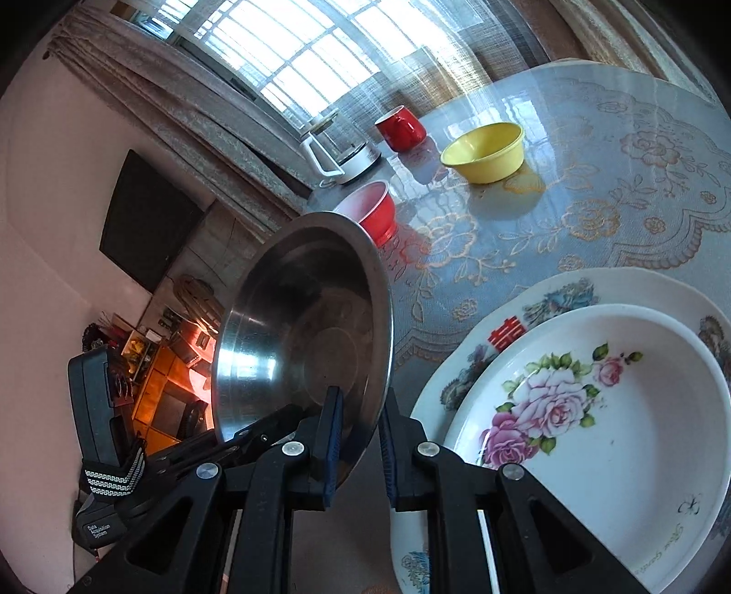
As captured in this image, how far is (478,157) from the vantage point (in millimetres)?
292

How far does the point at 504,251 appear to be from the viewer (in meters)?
0.20

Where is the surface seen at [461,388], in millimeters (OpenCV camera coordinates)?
(51, 35, 133)

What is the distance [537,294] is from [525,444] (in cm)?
7.7

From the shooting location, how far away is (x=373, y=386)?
9.9 cm

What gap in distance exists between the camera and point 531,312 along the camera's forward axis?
4.96 inches

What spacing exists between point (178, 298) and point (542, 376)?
2.07 metres

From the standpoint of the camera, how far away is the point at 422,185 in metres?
0.36

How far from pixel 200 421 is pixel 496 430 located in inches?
122.59

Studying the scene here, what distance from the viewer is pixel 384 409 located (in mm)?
100

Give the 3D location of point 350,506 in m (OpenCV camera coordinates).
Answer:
(-0.007, 0.130, 0.164)

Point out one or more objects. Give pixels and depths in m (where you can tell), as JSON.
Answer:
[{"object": "yellow bowl", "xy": [487, 151]}, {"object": "rose-pattern plate", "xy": [593, 411], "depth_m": 0.093}, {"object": "larger plate", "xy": [571, 287], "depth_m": 0.114}, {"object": "red bowl", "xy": [372, 208]}]

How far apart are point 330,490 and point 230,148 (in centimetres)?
111.0

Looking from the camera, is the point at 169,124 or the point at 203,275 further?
the point at 203,275

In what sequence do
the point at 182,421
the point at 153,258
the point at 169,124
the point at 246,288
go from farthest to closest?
the point at 182,421 → the point at 153,258 → the point at 169,124 → the point at 246,288

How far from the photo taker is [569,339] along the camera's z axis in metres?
0.11

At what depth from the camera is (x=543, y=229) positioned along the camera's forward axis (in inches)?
7.36

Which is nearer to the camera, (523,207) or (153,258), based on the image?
(523,207)
